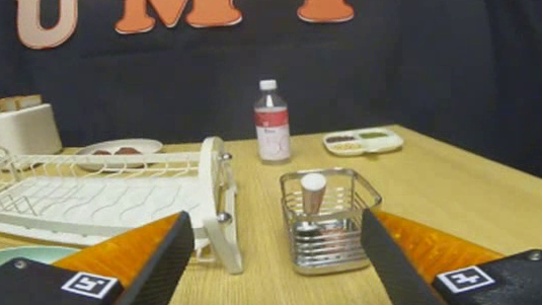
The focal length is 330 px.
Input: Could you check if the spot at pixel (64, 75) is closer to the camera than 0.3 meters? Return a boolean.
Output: false
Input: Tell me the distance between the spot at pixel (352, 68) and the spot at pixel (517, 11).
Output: roughly 0.571 meters
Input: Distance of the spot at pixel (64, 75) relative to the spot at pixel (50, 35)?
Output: roughly 0.152 meters
